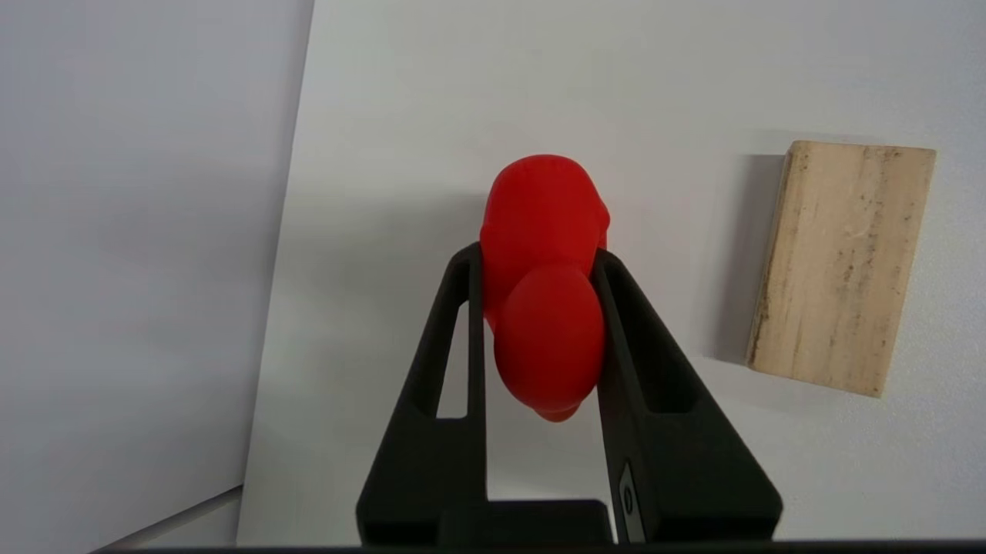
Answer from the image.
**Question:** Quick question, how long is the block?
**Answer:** Roughly 61 millimeters.

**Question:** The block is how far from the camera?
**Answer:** It's roughly 124 millimeters from the lens.

